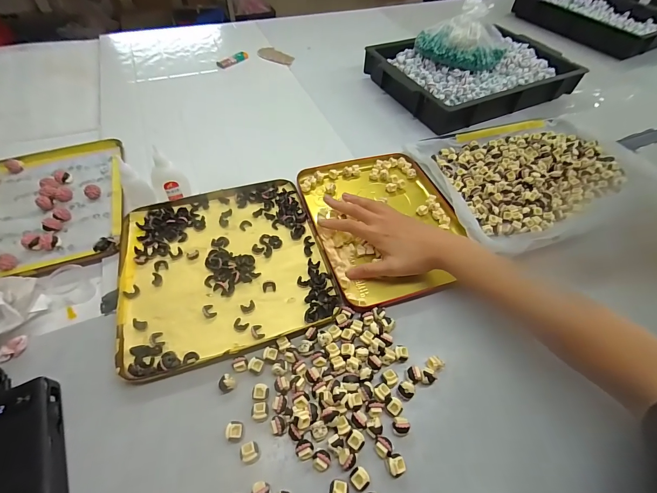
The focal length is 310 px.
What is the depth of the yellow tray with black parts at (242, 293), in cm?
39.8
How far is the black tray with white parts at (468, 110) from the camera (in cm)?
67.5
